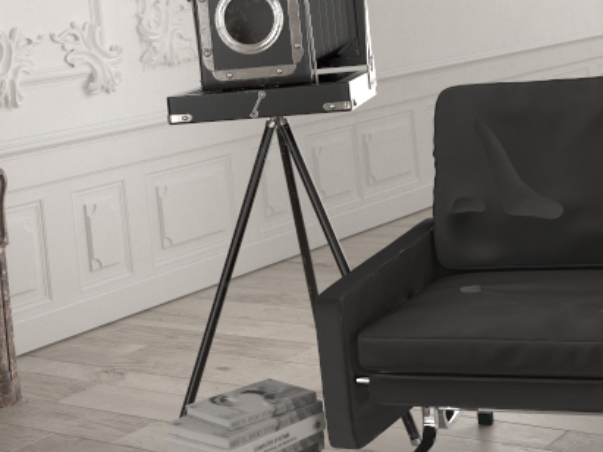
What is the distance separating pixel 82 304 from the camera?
5274mm

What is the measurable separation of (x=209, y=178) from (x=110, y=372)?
1396mm

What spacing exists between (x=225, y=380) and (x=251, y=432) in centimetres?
159

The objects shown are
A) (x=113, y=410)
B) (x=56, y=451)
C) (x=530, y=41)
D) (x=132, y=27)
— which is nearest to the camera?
(x=56, y=451)

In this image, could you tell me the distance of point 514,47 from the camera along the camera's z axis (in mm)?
8220

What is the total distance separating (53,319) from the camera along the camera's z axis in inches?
203

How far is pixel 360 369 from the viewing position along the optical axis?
9.88 ft

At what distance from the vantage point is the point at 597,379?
111 inches

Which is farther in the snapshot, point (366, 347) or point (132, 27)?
point (132, 27)

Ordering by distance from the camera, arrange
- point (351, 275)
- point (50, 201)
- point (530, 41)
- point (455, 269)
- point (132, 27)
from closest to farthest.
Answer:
point (351, 275) < point (455, 269) < point (50, 201) < point (132, 27) < point (530, 41)

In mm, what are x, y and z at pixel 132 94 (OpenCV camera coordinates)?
(-718, -553, 5488)

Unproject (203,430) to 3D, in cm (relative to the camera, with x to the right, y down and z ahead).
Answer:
(-21, 44, 291)

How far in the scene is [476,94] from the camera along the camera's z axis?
11.7 ft

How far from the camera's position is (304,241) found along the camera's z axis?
397cm

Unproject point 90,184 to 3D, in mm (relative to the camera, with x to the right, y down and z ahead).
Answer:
(-860, -169, 5295)

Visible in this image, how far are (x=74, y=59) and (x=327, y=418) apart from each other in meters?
2.63

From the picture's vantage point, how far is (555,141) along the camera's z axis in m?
3.47

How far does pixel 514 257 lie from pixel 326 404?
76 cm

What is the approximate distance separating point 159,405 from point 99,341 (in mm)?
949

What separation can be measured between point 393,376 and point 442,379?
0.36ft

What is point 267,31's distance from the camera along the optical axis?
347 centimetres

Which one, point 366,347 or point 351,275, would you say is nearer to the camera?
point 366,347

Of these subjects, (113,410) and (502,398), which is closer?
(502,398)
